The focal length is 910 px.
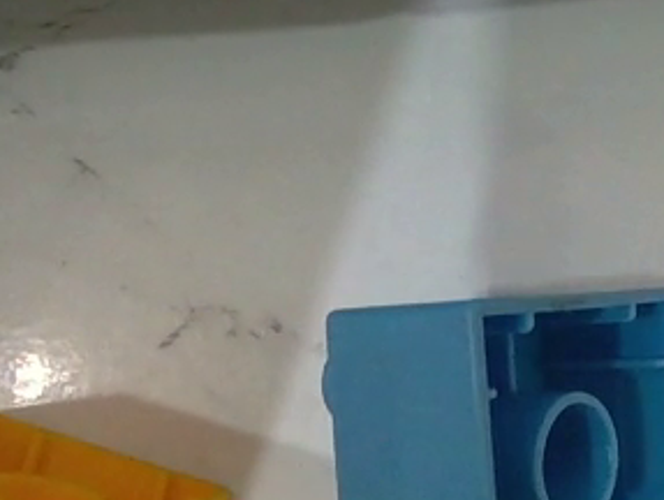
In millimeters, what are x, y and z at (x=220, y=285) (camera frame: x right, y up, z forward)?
(-13, -5, 113)

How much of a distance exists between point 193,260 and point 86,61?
0.027m

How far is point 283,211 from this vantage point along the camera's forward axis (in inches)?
4.42

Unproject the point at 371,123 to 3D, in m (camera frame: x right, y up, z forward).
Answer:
(0.005, 0.015, 0.111)

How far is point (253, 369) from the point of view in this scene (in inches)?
4.40

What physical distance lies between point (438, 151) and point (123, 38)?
4.0 centimetres

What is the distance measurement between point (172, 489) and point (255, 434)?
0.038ft

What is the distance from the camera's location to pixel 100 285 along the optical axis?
0.379 feet

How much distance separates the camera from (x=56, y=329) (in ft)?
0.381

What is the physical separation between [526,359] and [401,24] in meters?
0.044

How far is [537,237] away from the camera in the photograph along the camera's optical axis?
107 mm

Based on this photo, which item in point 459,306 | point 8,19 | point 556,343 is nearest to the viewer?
point 459,306

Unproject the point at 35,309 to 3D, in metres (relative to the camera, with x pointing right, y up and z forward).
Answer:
(-0.036, -0.008, 0.117)

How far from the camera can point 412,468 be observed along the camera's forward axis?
7.8 centimetres

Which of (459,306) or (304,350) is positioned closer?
(459,306)

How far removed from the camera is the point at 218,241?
4.47 inches

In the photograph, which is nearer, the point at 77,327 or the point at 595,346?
the point at 595,346

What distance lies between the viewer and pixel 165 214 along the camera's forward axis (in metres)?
0.115

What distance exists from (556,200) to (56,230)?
61mm

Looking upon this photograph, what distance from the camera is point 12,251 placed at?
118mm

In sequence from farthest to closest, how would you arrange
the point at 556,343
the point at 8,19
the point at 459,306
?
the point at 8,19 → the point at 556,343 → the point at 459,306
